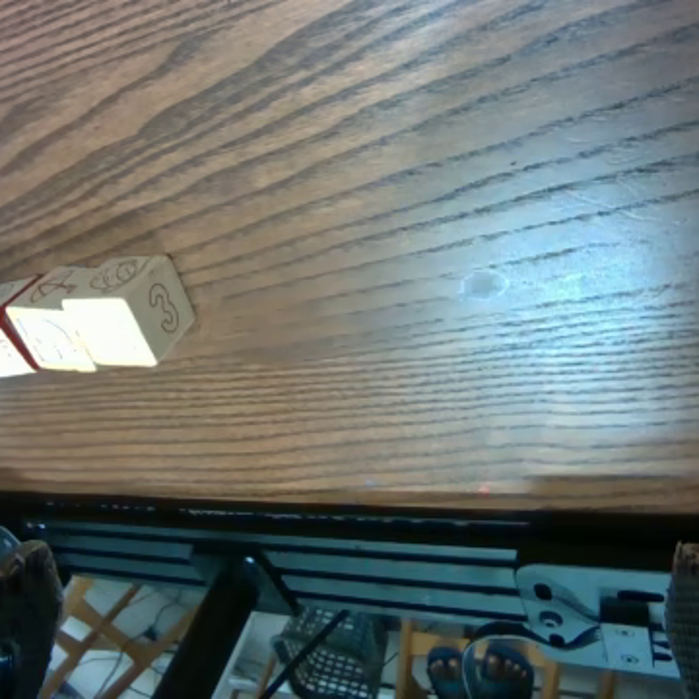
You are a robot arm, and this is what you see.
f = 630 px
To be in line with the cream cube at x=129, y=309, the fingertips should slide 8.0 centimeters left.
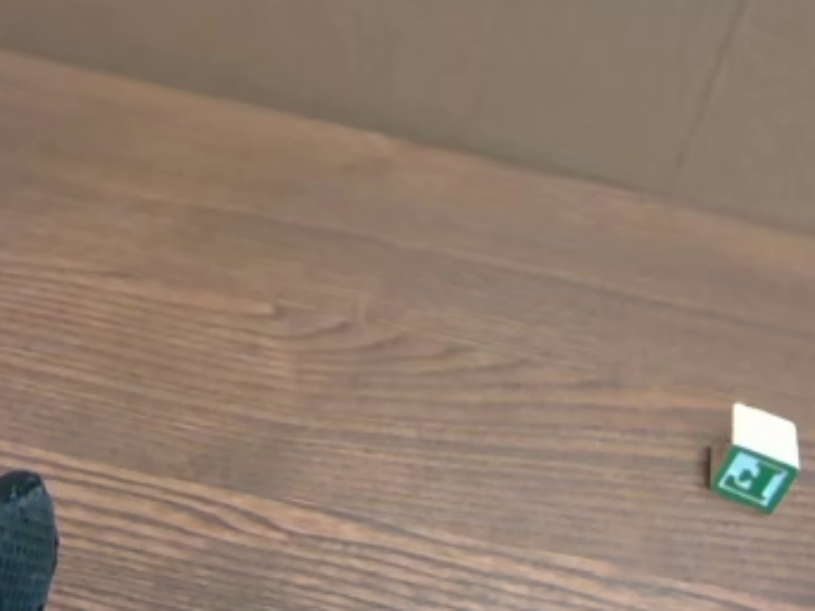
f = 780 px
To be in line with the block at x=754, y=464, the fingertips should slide 13.5 centimeters right.
